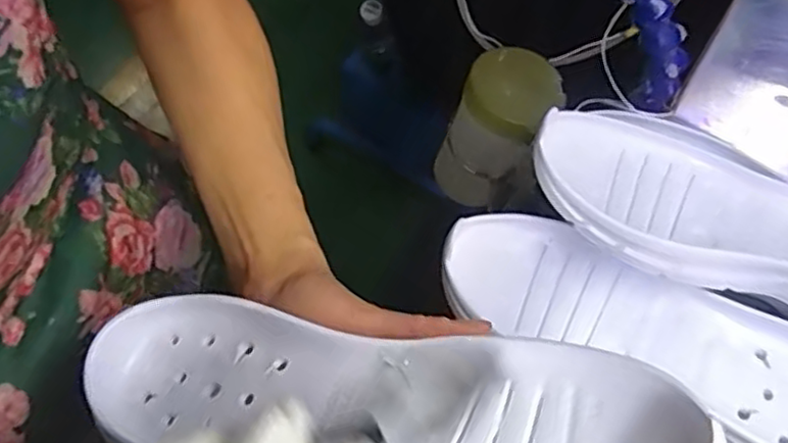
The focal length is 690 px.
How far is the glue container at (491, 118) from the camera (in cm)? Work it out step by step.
Endpoints: (527, 50), (464, 207)
Physical size ~ 13.5 cm
Apparent size = sqrt((527 - 464)**2 + (207 - 50)**2) = 169 px
Distance = focal length * physical size / apparent size = 690 * 13.5 / 169 = 55.1 cm
